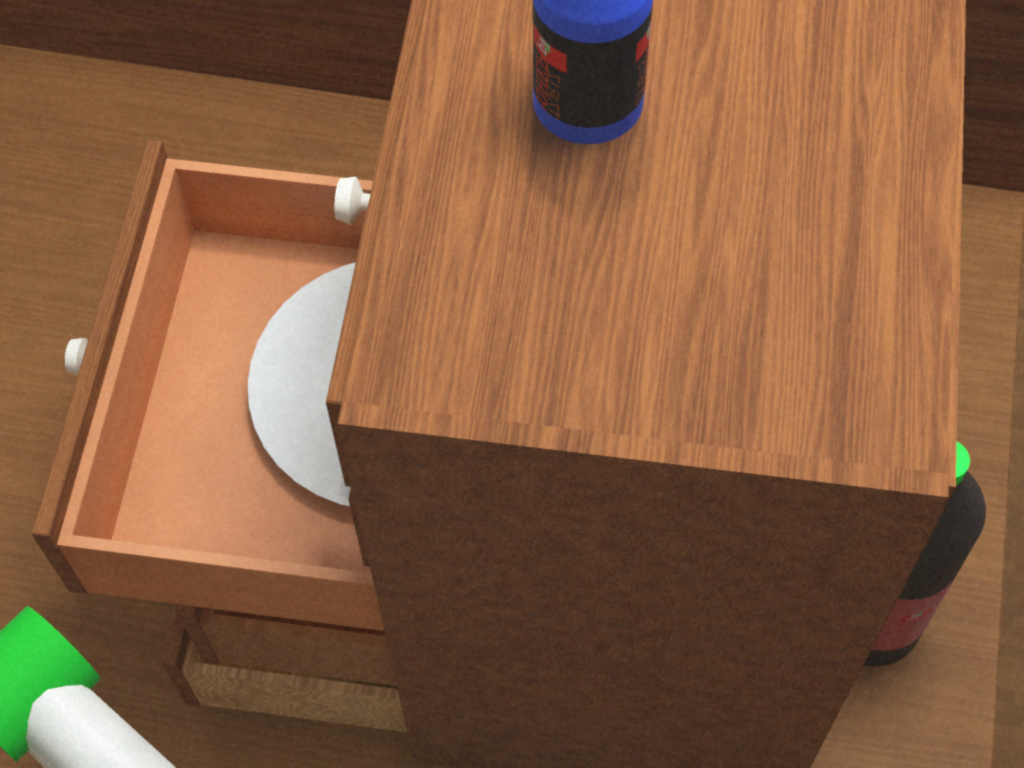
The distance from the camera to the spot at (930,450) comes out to 85.0 centimetres.
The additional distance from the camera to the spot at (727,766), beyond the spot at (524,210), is 37.0 centimetres.
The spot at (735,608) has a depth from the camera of 100.5 centimetres.
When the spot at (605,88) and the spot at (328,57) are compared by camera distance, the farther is the spot at (328,57).
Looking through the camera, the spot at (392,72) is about 167.8 centimetres away.
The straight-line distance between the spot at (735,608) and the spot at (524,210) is 27.0 centimetres.
